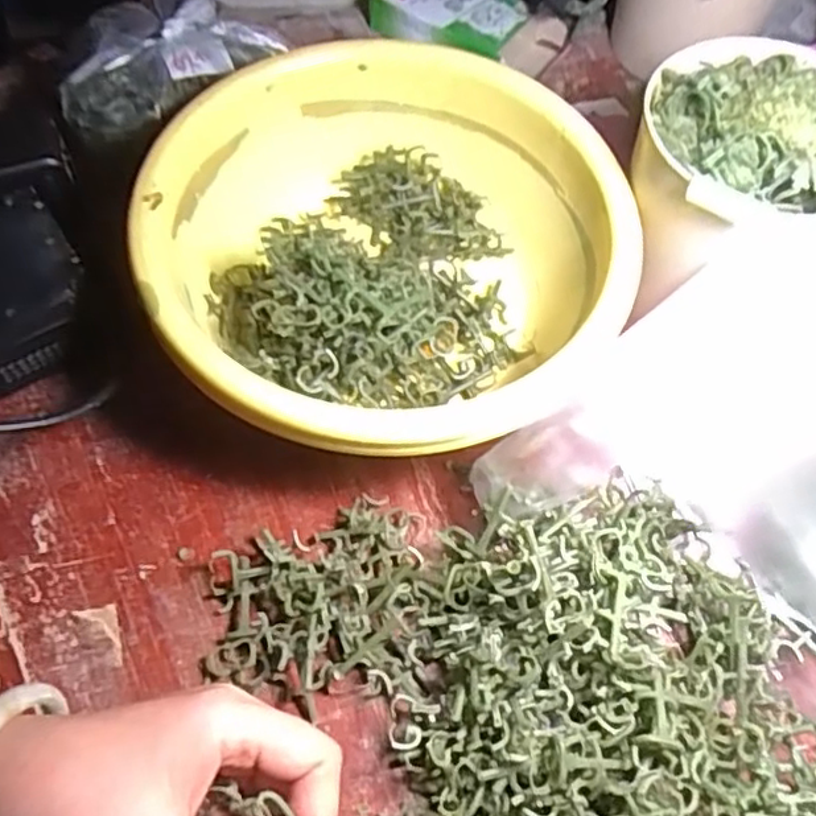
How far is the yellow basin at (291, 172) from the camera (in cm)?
38.2
